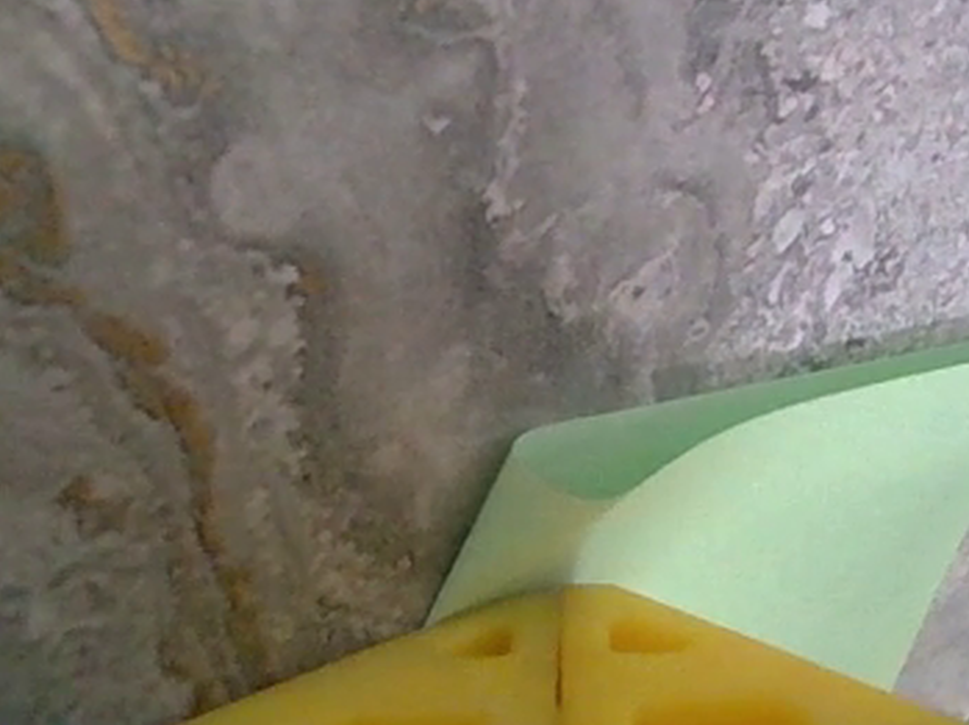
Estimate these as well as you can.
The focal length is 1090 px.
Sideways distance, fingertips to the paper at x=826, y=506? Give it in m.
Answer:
0.032 metres to the right
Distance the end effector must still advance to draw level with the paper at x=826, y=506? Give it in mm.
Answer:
around 30 millimetres
